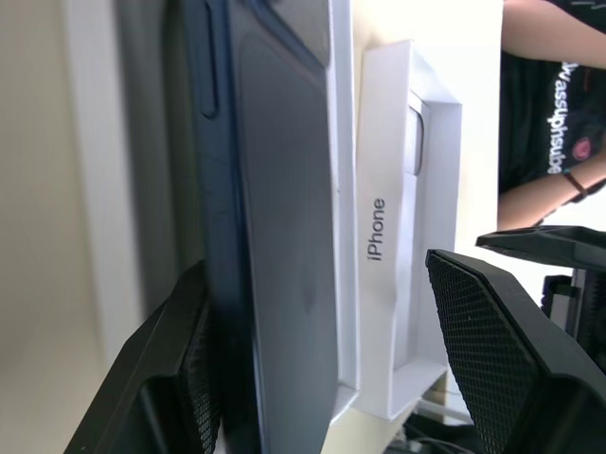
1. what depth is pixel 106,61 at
7.6 centimeters
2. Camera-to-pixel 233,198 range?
6.6 centimeters
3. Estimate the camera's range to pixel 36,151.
7.2 centimeters
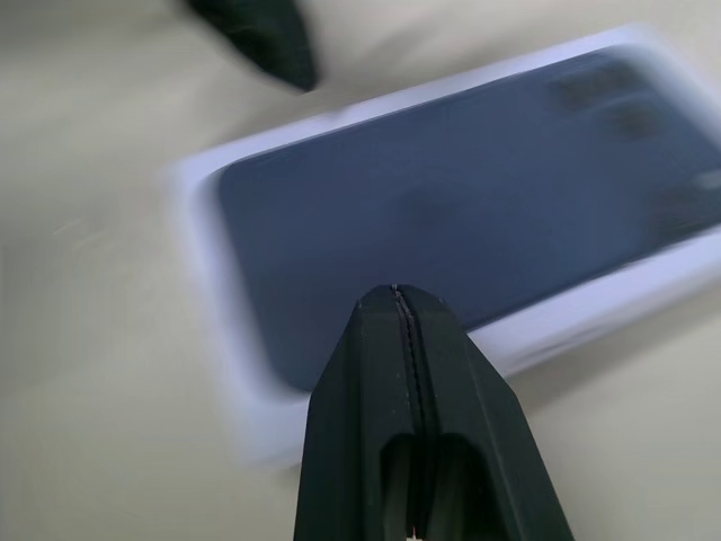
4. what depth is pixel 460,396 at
6.2 centimeters
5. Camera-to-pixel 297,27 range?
13.2 centimeters
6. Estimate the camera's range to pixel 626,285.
11.4 centimeters
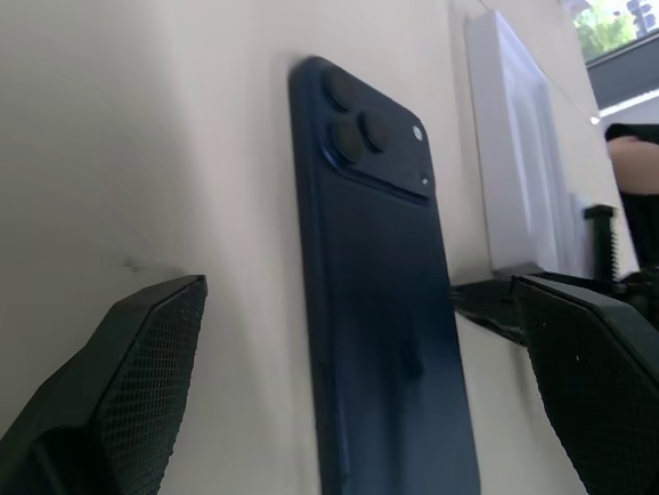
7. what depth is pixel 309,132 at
13.7 centimeters
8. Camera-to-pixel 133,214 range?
9.4 centimeters
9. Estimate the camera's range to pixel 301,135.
13.8 centimeters
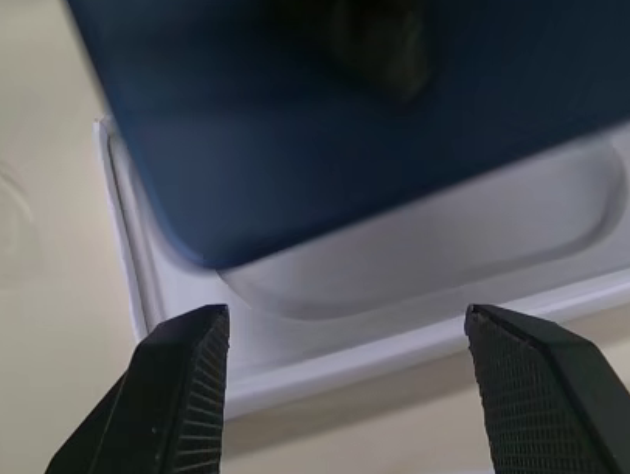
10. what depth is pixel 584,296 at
16.1 centimeters
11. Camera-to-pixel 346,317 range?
15.7 centimeters
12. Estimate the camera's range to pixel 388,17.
11.8 centimeters
